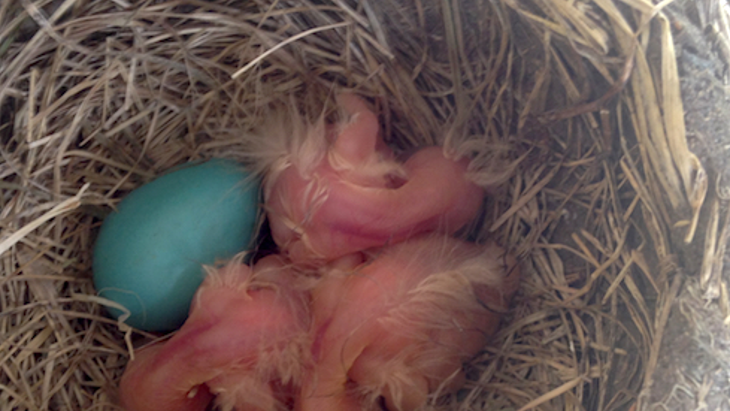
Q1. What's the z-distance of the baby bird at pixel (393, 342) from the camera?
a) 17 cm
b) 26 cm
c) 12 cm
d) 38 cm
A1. c

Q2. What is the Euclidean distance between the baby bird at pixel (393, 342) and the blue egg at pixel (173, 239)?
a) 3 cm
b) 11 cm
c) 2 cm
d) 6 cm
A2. a

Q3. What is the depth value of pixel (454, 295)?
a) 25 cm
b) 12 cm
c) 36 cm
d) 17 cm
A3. b

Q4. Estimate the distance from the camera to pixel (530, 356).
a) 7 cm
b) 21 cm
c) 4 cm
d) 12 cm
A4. d

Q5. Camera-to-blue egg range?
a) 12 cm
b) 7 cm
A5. a

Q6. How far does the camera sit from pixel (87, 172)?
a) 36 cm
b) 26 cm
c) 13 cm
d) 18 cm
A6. c

